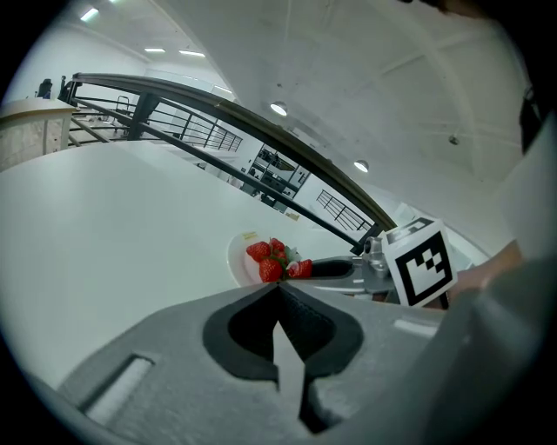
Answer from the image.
[INFO] depth gap the spot at pixel [245, 261] vs the spot at pixel [193, 266] (inches): 1.8
[INFO] plate pixel: [239, 256]
[INFO] pixel of the berries: [265, 253]
